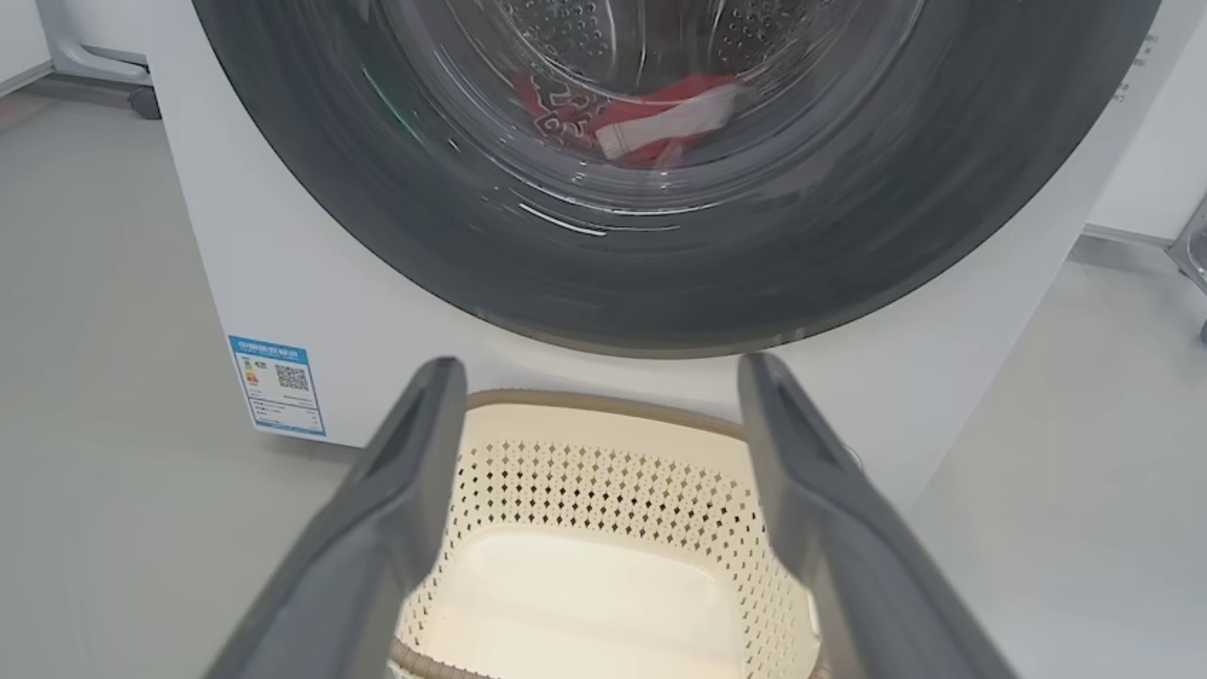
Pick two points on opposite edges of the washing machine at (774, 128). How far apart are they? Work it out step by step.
Real span ≈ 48.6 cm
Opposite edges: (167, 128), (1130, 128)
Apparent span = 1130 - 167 = 963 px
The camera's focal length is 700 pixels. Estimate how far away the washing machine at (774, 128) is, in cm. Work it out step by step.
Depth = focal length * real span / apparent span = 700 * 48.6 / 963 = 35.3 cm
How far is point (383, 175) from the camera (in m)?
0.340
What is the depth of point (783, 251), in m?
0.336
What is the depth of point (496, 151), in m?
0.353
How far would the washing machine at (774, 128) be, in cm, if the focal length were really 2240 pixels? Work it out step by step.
Depth = focal length * real span / apparent span = 2240 * 48.6 / 963 = 113.0 cm
